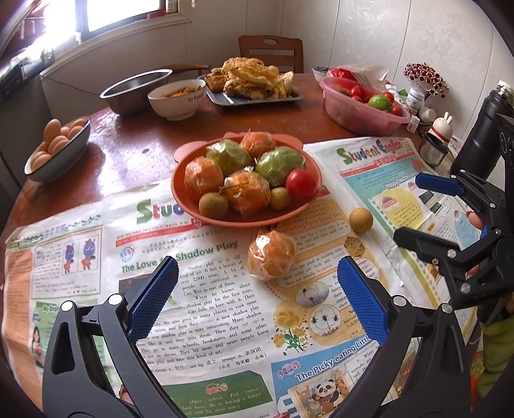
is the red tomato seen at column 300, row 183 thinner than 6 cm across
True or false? true
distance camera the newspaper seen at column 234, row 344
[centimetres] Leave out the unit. 12.0
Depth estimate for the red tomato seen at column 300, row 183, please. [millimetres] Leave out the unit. 176
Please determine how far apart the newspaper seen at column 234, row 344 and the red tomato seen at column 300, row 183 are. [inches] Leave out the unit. 5.8
